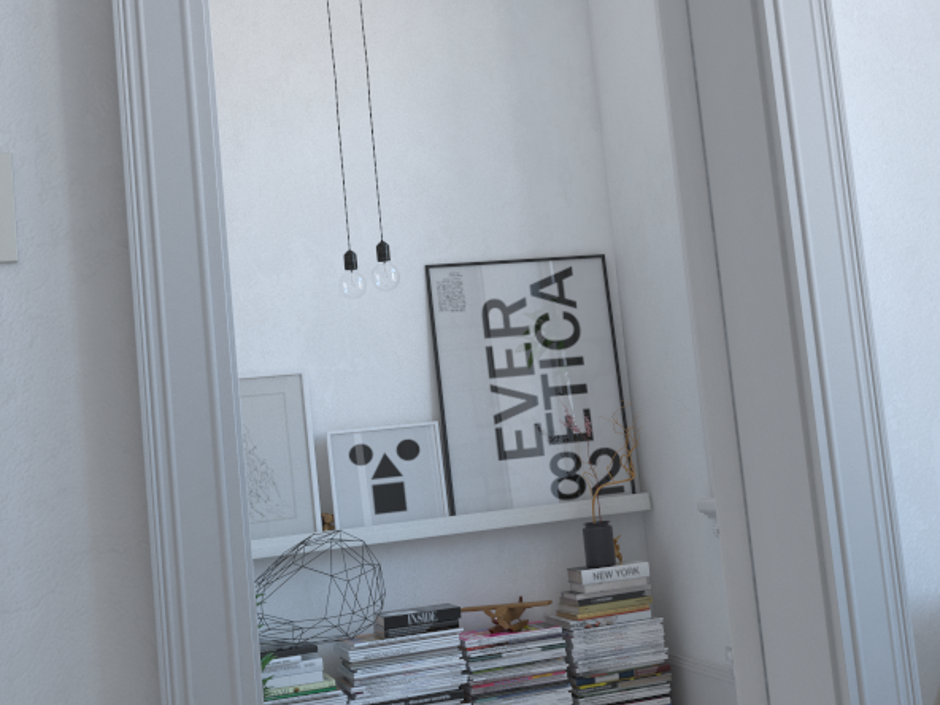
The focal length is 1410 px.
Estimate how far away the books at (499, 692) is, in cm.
440.5
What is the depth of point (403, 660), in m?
4.269
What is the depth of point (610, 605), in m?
4.545
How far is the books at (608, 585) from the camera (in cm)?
453.9
